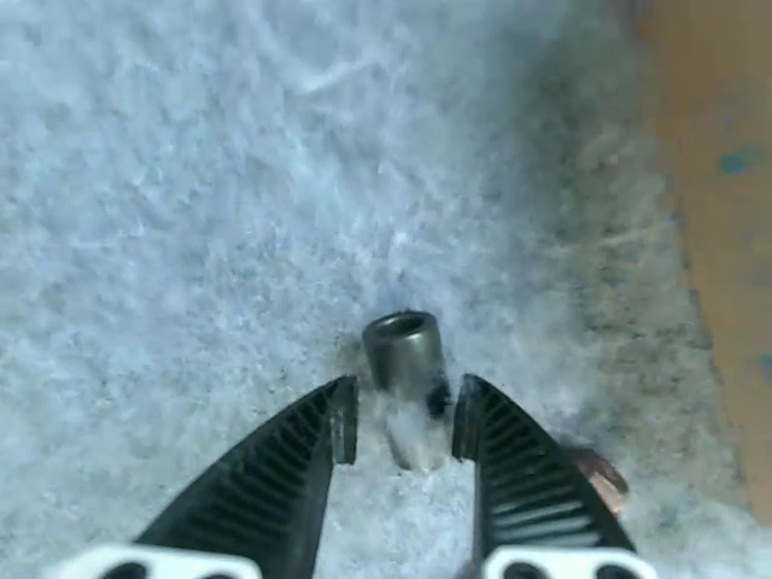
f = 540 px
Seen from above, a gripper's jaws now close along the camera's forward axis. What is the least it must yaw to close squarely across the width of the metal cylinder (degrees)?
77
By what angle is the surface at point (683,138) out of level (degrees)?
89
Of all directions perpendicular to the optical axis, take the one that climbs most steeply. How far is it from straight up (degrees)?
75
